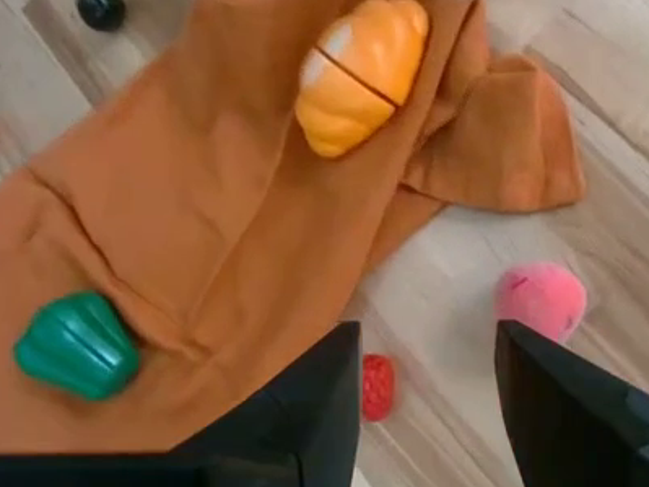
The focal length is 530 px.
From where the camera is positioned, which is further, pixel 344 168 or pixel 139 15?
pixel 139 15

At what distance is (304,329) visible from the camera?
0.235 m

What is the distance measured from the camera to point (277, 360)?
0.240m

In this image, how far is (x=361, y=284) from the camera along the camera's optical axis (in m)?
0.238

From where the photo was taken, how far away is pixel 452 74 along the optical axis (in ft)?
0.688

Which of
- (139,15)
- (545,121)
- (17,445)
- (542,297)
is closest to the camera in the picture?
(542,297)

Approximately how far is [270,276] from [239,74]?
9.4cm

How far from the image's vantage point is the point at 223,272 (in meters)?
0.263

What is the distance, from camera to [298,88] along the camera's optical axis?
241mm

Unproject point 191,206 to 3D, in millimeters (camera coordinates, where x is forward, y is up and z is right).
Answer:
(277, 19, -66)

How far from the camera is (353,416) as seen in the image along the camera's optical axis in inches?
3.56

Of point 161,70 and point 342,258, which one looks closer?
point 342,258

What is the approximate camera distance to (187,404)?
0.266 metres

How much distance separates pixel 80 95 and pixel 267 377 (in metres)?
0.210

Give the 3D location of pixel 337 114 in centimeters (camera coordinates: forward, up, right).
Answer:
(21.8, 5.2, 0.6)

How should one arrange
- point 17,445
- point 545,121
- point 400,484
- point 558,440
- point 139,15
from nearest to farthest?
point 558,440 < point 545,121 < point 400,484 < point 17,445 < point 139,15

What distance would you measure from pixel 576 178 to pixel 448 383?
99mm

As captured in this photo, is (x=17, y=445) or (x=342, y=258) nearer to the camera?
(x=342, y=258)

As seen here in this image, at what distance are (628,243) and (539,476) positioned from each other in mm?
143

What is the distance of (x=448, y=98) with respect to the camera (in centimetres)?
21.3

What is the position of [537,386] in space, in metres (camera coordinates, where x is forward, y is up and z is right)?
(0.079, -0.022, 0.033)

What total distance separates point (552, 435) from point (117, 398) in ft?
0.849

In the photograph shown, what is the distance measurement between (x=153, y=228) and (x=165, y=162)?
0.037 m
